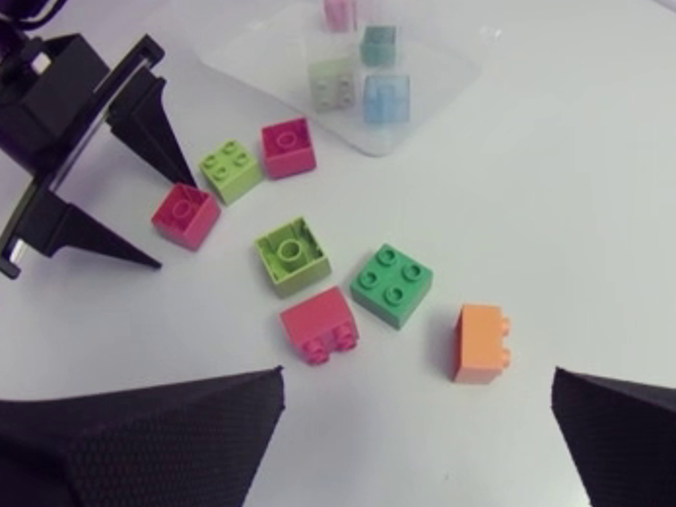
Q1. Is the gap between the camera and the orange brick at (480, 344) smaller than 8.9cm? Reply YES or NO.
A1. NO

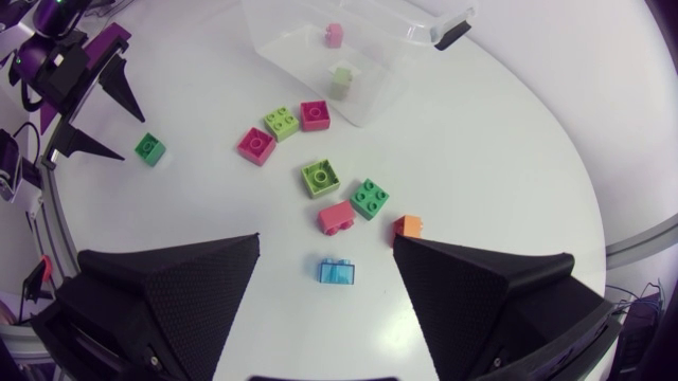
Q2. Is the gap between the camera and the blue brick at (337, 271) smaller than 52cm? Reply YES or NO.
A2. YES

